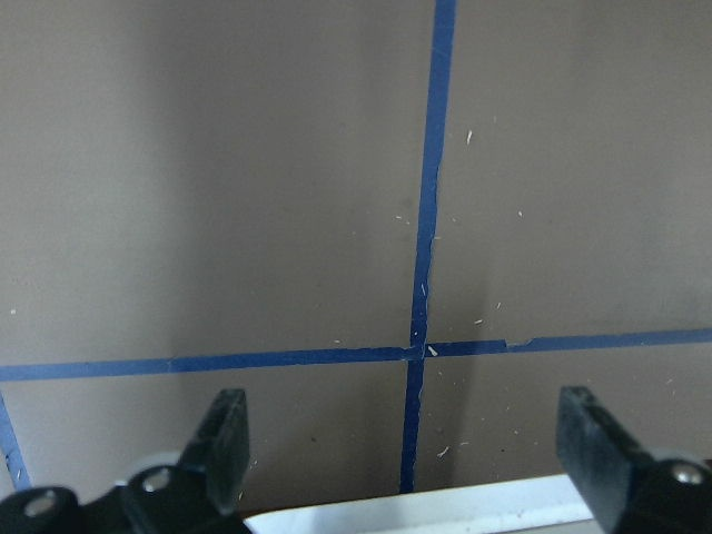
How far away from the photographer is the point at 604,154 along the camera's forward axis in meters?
0.269

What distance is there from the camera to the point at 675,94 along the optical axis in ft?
0.854

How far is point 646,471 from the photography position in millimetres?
104

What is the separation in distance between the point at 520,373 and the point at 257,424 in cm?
16.3

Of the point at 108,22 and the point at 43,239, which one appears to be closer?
the point at 108,22

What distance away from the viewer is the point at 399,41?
0.776 ft

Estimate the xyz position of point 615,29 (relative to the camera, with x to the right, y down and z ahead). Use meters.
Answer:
(0.118, -0.112, 0.245)

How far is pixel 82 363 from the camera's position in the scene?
28.4 cm

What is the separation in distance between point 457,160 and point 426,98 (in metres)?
0.035

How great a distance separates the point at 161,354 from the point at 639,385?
29.4 cm

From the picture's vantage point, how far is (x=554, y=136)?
0.262 metres

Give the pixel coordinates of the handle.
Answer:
[445, 518]

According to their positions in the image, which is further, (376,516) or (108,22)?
(108,22)

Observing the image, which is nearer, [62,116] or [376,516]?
[376,516]

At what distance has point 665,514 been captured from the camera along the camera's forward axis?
0.278ft

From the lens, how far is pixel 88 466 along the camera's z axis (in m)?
0.313

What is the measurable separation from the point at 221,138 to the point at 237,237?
5.0 centimetres

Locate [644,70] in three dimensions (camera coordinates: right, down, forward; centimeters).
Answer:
(13.7, -9.6, 25.4)
